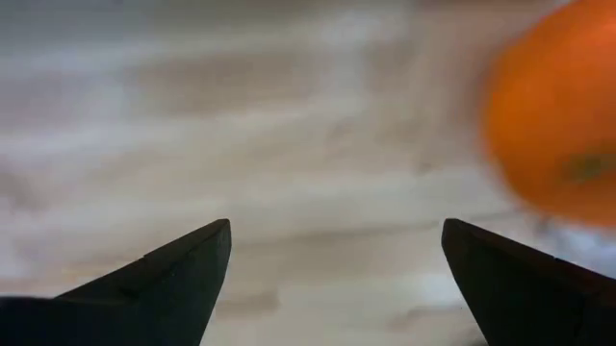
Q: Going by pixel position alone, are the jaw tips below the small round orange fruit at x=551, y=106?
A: Yes.
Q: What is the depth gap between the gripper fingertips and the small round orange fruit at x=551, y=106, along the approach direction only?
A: Approximately 4.4 cm.
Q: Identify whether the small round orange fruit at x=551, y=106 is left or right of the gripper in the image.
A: Right.
